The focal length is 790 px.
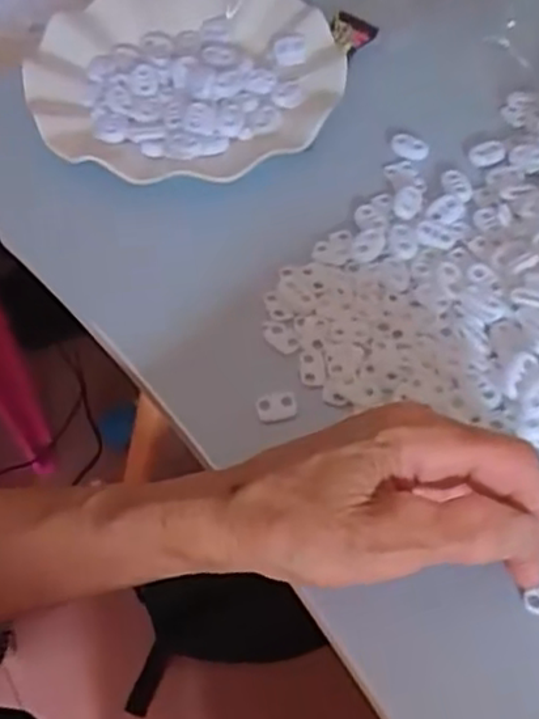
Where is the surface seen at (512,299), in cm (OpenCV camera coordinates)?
(11.4, -2.8, 36.9)

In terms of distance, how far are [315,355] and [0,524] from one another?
156 millimetres

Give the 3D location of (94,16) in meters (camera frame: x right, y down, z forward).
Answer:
(-0.112, -0.220, 0.496)

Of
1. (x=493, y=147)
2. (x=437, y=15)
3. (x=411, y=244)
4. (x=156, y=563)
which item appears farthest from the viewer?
(x=437, y=15)

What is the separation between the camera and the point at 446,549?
26.3 cm

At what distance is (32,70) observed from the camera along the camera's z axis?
46.8 cm

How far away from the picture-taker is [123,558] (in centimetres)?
30.3

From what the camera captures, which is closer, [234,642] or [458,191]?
[458,191]

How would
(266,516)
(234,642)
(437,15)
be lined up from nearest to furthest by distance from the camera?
(266,516) → (437,15) → (234,642)

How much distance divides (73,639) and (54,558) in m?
0.775

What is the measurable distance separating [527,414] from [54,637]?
83.6cm

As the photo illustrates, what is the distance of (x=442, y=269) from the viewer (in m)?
0.392

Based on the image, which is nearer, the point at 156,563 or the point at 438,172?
the point at 156,563

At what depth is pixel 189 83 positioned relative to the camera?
453 millimetres

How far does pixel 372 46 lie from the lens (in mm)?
491

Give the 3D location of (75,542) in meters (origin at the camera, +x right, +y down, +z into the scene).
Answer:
(-0.073, 0.069, 0.300)

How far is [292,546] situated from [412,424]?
0.192 feet

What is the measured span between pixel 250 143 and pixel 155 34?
125 millimetres

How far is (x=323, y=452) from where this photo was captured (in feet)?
0.899

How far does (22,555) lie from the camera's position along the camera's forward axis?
0.304 meters

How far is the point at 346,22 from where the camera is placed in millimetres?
491

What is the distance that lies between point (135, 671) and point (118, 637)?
47 mm
